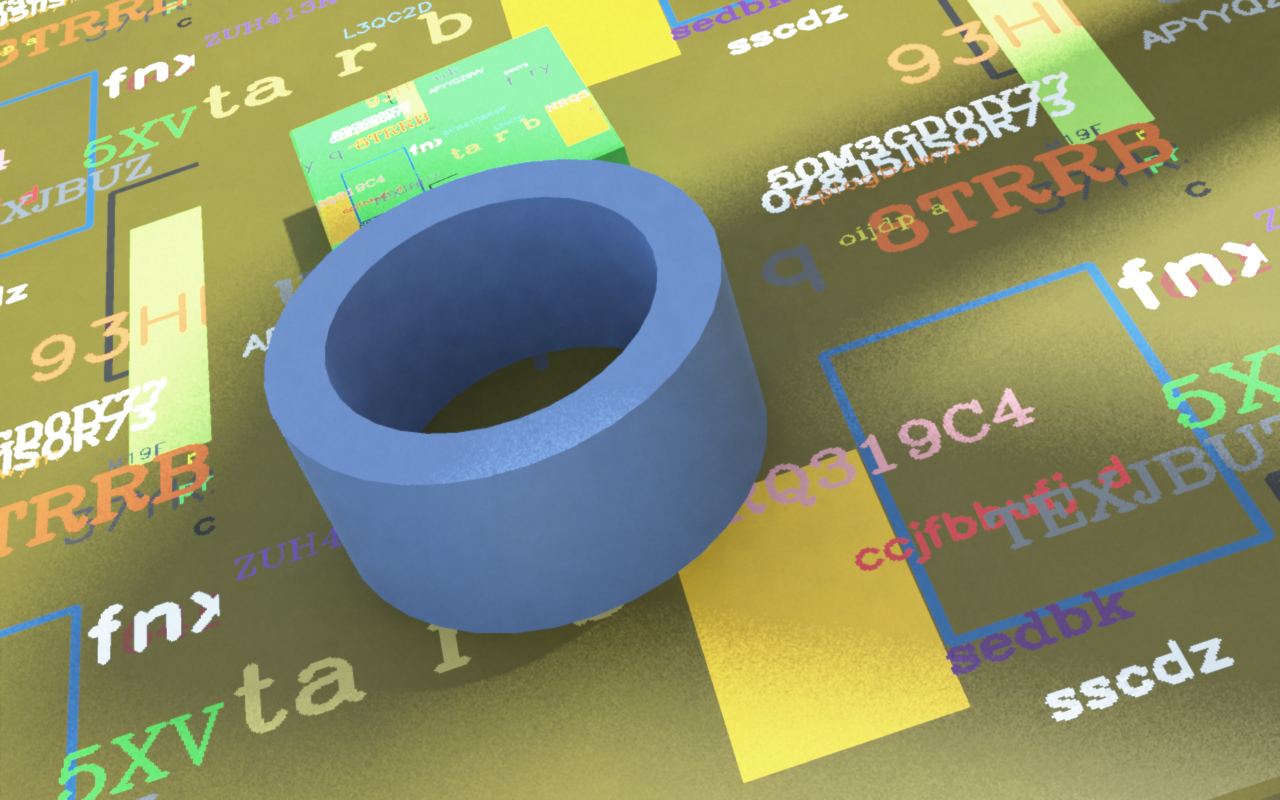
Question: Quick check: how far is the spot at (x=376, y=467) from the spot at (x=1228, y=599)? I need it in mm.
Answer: ~171 millimeters

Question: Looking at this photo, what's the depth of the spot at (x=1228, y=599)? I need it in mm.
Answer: ~358 millimeters

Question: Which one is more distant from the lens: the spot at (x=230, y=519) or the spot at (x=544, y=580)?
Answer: the spot at (x=230, y=519)

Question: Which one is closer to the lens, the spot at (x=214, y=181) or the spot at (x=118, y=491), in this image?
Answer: the spot at (x=118, y=491)

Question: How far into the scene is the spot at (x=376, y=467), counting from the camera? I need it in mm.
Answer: ~375 millimeters

